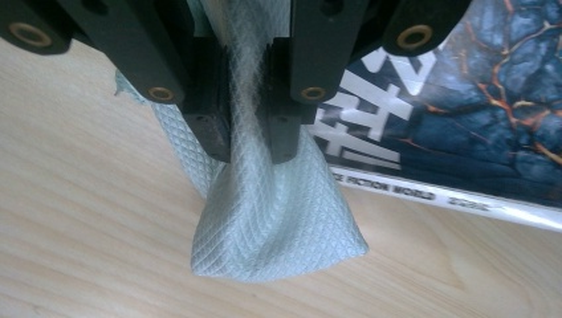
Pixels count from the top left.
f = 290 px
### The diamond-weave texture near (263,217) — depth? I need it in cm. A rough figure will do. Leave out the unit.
9

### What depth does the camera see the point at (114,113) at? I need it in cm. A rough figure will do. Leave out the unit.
12

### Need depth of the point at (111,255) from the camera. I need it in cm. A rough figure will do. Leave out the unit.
13

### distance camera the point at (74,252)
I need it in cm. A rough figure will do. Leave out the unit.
13

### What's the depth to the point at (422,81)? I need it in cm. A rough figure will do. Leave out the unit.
13

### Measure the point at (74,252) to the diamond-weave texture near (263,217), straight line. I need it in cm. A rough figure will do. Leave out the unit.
10

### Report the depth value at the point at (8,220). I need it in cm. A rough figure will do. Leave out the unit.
12

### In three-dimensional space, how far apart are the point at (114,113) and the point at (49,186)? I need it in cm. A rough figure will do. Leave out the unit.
4

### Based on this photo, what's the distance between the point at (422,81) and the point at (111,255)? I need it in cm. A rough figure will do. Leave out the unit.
16

